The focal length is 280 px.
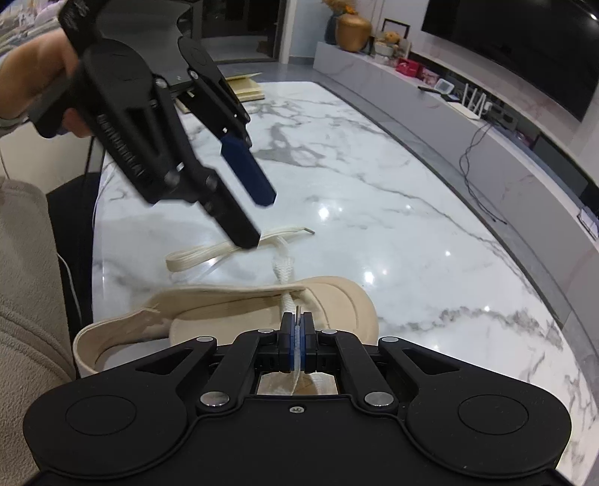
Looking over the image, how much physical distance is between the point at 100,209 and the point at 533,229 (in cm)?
162.2

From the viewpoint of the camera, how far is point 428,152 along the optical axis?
147.0 cm

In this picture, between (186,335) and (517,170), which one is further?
(517,170)

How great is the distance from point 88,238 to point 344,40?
2.435m

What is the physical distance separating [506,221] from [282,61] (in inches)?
98.02

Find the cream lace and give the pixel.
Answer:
(287,308)

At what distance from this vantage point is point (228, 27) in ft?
7.541

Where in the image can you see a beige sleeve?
(23, 262)

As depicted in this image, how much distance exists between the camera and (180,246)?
30.5cm

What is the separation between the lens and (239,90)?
58.6 centimetres

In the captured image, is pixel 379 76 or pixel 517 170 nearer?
pixel 517 170

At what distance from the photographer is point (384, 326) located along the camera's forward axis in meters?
0.276

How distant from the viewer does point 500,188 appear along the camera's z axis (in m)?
1.161

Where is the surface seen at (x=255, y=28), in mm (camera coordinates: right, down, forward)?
(-473, -2514, 2383)

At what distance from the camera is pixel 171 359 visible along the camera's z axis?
7.8 cm

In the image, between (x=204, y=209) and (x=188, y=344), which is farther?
(x=204, y=209)

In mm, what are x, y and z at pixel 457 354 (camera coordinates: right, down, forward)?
(179, 115, 262)

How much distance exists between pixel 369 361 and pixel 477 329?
0.973 feet

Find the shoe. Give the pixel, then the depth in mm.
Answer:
[337,299], 217 mm

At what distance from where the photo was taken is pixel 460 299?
0.310m
